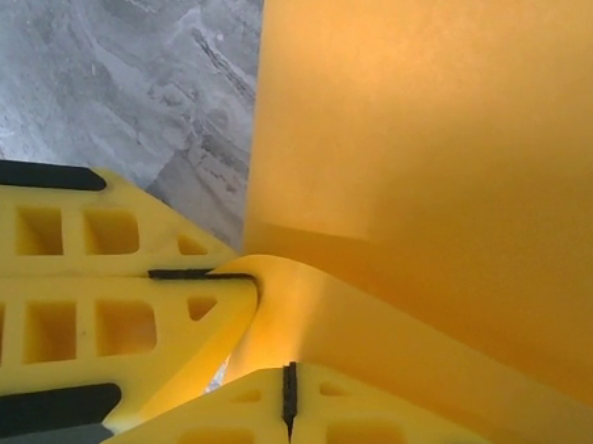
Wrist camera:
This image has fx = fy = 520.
The range from the camera to the surface at (468, 93) is 73 mm.
From the viewpoint of this photo, the surface at (412, 255) is 86 mm away.
From the lens, the surface at (109, 113) is about 140 mm away.
The surface at (421, 21) and the surface at (140, 68) sit about 78 mm from each other.
